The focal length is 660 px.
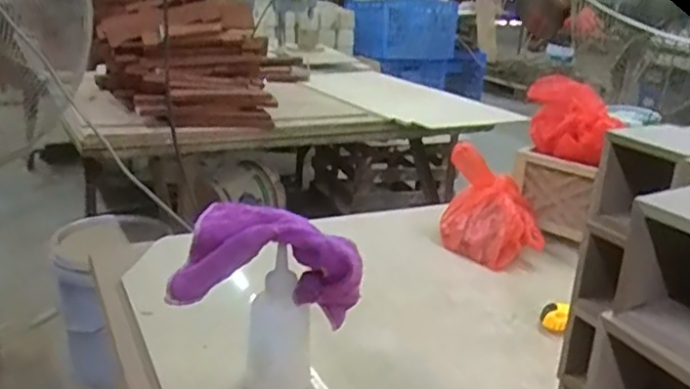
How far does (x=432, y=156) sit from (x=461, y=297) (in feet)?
5.031

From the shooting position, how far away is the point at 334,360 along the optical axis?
2.057ft

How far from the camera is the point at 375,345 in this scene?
2.172 ft

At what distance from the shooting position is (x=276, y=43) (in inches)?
100.51

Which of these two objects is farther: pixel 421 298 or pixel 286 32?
pixel 286 32

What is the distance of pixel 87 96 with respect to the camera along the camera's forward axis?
74.76 inches

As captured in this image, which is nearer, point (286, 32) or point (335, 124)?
point (335, 124)

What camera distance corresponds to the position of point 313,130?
1627 millimetres

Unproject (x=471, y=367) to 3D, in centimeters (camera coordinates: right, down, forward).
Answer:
(12.9, 17.7, 67.6)

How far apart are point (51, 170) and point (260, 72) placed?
1.471 metres

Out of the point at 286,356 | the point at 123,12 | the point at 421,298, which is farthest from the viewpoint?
the point at 123,12

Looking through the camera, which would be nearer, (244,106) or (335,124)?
(244,106)

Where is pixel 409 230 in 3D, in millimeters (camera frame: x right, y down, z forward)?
(96, 53, 995)

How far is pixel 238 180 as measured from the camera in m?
2.409

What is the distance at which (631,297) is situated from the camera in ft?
1.024

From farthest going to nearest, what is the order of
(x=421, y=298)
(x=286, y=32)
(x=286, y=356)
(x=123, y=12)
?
(x=286, y=32)
(x=123, y=12)
(x=421, y=298)
(x=286, y=356)

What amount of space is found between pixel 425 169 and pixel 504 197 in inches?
57.50

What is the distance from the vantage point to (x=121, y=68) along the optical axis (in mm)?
1657

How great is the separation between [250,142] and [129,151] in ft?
0.942

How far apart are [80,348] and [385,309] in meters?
1.292

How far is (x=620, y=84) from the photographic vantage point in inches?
64.33

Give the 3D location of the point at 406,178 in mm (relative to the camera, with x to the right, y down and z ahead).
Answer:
(260, -69, 2825)

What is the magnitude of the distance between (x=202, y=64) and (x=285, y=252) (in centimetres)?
98.3
